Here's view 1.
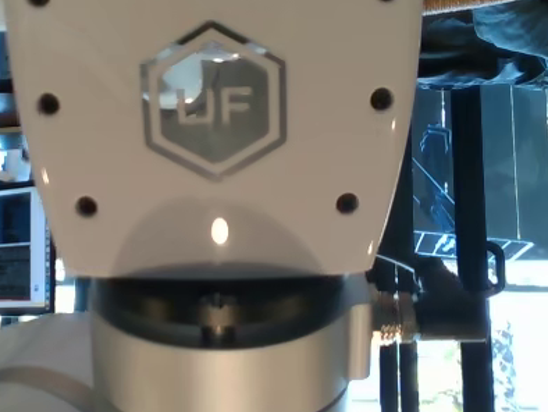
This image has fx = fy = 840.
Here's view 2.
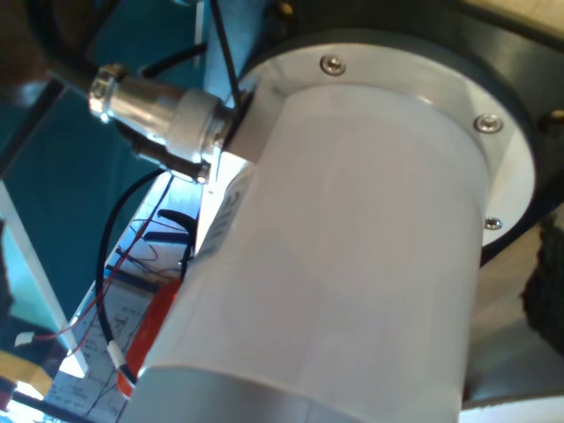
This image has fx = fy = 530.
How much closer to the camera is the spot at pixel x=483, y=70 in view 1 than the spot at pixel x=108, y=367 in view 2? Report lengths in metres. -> 0.48 meters
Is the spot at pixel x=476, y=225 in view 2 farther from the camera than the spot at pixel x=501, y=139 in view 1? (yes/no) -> No
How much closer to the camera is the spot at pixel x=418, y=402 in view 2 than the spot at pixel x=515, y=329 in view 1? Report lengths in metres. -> 2.25 meters
